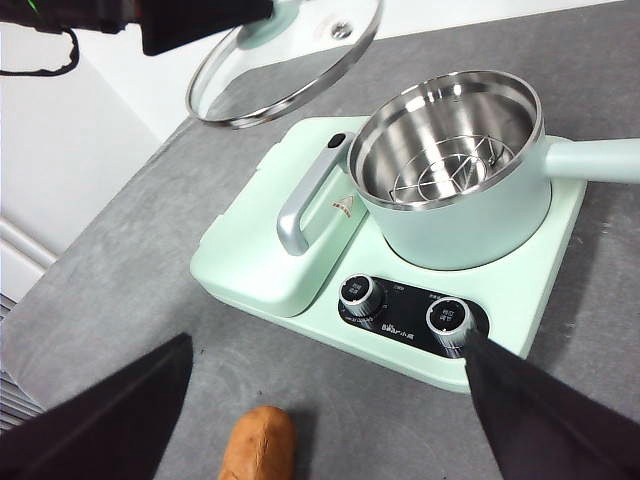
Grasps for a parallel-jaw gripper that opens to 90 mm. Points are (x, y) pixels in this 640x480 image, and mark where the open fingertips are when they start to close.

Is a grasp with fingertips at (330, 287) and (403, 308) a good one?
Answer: Yes

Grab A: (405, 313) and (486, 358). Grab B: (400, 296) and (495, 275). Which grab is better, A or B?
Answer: A

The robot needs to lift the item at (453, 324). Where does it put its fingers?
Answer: [[427, 343], [481, 307]]

